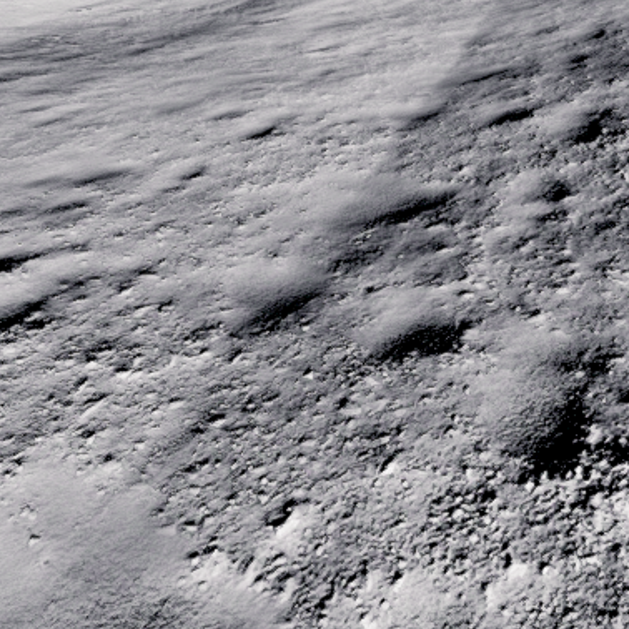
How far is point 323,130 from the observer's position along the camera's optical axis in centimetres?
705

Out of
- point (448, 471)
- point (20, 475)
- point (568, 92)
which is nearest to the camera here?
point (448, 471)

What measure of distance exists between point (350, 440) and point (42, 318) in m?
2.84

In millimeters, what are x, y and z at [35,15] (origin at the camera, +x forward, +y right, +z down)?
(18712, -9903, -10689)

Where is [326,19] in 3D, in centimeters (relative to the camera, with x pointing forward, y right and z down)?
(1290, 32, -751)

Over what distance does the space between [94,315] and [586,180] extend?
453cm

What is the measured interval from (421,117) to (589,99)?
2.09 metres

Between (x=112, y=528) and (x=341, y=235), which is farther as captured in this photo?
(x=341, y=235)

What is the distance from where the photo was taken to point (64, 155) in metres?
7.46

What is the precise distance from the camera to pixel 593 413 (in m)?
2.85

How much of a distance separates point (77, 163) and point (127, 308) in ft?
12.4

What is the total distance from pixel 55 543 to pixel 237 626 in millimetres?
1085

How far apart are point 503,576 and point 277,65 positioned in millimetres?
9999

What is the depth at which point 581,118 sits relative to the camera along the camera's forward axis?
581 cm

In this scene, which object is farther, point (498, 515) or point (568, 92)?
point (568, 92)

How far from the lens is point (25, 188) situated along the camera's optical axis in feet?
22.0

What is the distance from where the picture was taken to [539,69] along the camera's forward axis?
7.48 meters

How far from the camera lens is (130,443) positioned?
3300mm

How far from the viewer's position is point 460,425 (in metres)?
2.94

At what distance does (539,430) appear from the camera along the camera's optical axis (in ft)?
9.29

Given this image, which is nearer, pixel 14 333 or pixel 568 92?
pixel 14 333

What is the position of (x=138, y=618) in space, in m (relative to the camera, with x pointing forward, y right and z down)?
(2.48, -0.75, 1.30)

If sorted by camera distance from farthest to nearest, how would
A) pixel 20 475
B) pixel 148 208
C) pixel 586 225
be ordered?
pixel 148 208, pixel 586 225, pixel 20 475
